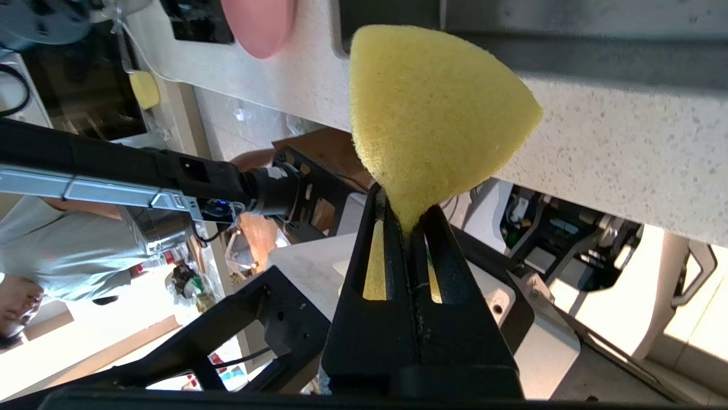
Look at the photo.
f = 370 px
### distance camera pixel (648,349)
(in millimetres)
about 940 mm

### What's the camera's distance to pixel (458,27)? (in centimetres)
about 56.4 cm

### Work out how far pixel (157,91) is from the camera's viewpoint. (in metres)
about 1.156 m

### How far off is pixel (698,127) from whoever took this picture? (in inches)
about 9.6 in

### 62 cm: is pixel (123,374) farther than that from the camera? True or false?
false

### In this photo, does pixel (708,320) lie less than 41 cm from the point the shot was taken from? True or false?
false

